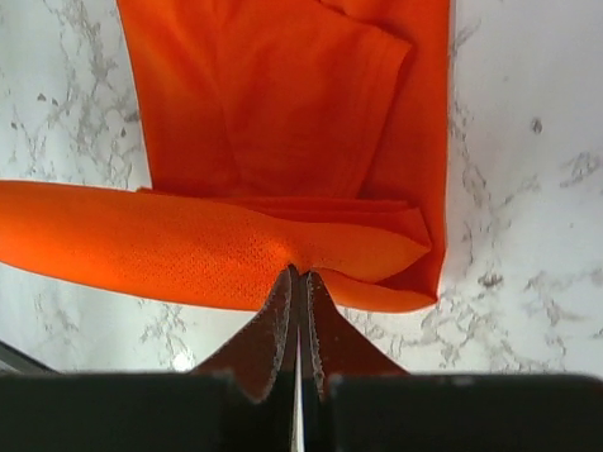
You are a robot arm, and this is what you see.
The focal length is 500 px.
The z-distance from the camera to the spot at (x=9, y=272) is 570 mm.
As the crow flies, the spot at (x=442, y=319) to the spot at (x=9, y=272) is 505 mm.
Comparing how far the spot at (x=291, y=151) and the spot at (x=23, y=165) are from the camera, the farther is the spot at (x=23, y=165).
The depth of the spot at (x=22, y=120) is 472 mm.
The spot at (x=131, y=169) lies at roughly 401 mm from the camera.
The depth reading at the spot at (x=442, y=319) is 285 mm.
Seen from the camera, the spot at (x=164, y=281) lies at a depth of 177 mm.
